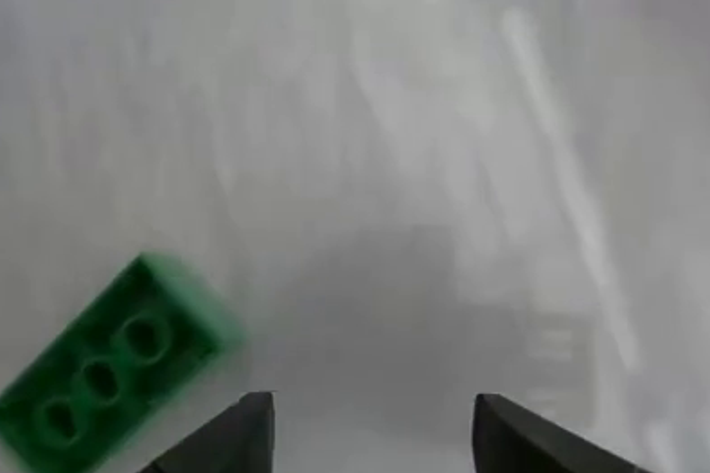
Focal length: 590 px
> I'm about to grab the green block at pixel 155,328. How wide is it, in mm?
Around 31 mm.
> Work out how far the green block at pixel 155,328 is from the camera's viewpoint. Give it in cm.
Around 14.8 cm.
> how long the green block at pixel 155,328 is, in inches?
Around 2.7 in.
